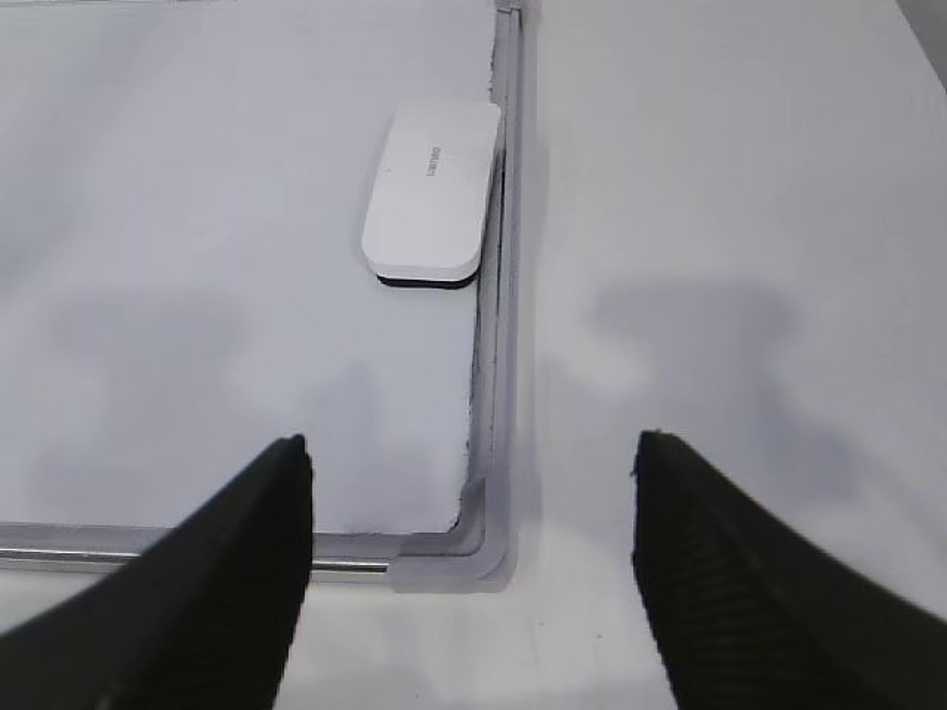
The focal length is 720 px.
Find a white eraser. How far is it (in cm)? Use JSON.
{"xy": [425, 218], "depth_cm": 37.6}
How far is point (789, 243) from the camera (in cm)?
40.7
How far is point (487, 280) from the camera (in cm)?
38.7
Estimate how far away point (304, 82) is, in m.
0.504
